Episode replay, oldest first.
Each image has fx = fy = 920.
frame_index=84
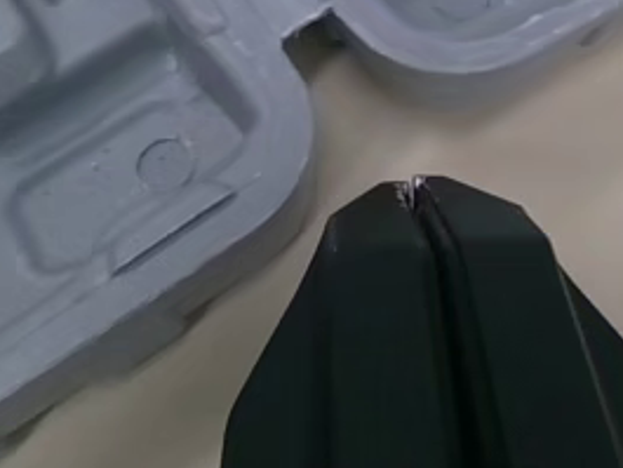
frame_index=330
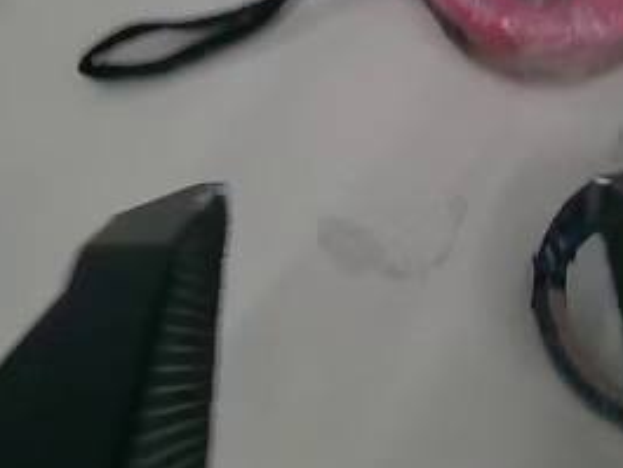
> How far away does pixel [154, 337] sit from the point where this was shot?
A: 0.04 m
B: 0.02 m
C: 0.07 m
C: 0.07 m
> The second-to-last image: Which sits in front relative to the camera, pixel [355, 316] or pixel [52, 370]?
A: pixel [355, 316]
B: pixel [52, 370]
A: pixel [355, 316]
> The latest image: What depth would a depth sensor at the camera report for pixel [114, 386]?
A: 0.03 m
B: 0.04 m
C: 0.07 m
C: 0.07 m
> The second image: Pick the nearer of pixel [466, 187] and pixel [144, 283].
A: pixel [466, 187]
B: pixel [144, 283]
B: pixel [144, 283]
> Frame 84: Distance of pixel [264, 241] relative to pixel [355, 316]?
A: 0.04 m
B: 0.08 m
A: 0.04 m
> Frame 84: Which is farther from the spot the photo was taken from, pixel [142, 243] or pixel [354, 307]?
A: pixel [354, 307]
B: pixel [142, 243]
B: pixel [142, 243]
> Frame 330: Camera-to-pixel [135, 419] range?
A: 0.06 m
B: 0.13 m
A: 0.06 m
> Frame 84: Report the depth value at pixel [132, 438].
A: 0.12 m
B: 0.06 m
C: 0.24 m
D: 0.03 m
A: 0.12 m
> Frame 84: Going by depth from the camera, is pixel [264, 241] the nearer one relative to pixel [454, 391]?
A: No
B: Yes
A: No
